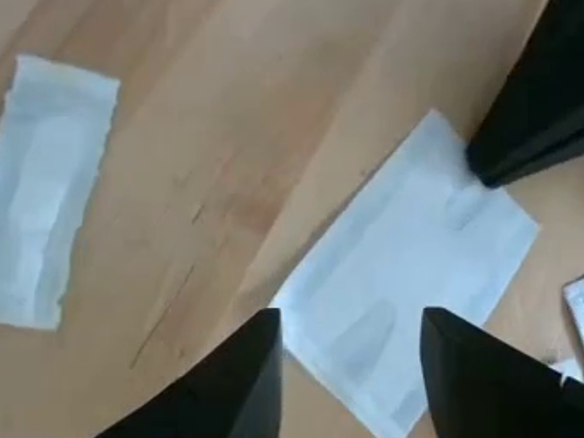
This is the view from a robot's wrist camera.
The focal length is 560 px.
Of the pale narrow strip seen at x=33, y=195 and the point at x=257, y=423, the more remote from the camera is the pale narrow strip seen at x=33, y=195.
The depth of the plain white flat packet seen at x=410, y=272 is 0.16m.
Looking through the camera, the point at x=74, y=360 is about 0.12m away.
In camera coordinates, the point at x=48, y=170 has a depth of 0.13m.
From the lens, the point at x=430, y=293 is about 0.16m away.
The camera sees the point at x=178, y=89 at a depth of 0.14m.
